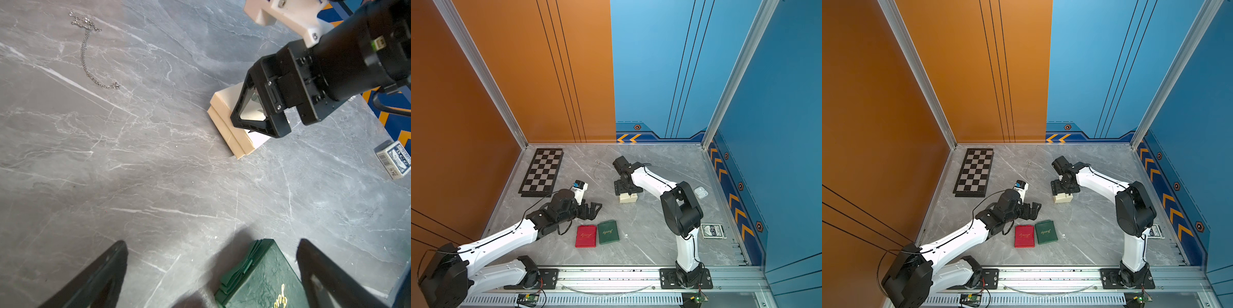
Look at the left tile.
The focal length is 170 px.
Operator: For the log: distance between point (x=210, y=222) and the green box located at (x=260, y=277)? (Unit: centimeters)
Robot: About 7.7 centimeters.
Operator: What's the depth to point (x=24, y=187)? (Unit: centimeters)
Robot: I'd estimate 17.9 centimeters.
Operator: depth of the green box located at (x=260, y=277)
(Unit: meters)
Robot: That's 0.180 meters.
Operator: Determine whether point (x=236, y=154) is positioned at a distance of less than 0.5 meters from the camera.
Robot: yes
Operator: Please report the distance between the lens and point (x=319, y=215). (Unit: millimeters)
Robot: The camera is 279 millimeters from point (x=319, y=215).
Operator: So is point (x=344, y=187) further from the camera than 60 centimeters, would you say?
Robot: no
